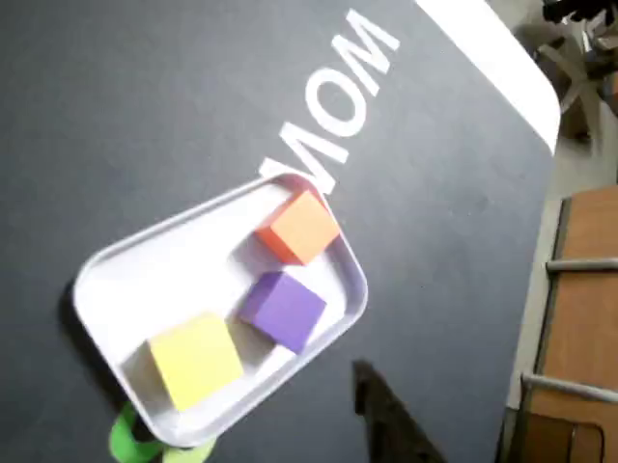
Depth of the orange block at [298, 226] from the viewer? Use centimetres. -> about 14.0 cm
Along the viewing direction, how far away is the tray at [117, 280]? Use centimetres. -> about 12.4 cm
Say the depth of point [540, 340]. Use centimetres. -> about 121.9 cm
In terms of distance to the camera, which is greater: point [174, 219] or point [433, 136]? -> point [433, 136]
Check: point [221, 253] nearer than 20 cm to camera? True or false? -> true
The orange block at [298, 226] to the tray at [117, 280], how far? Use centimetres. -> about 7.1 cm
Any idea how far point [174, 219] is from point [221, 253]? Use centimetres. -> about 2.5 cm
